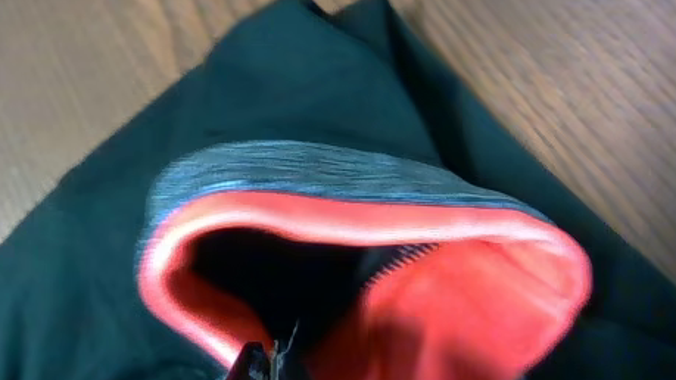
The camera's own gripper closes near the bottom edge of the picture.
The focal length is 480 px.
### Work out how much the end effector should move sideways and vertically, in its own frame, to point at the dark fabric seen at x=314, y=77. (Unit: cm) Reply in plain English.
To center the dark fabric seen at x=314, y=77 on the tool axis, the gripper moves 1.4 centimeters to the right and 4.4 centimeters up.

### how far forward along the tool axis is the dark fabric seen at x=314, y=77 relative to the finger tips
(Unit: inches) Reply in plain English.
To be level with the dark fabric seen at x=314, y=77, the gripper must still advance 3.4 inches.

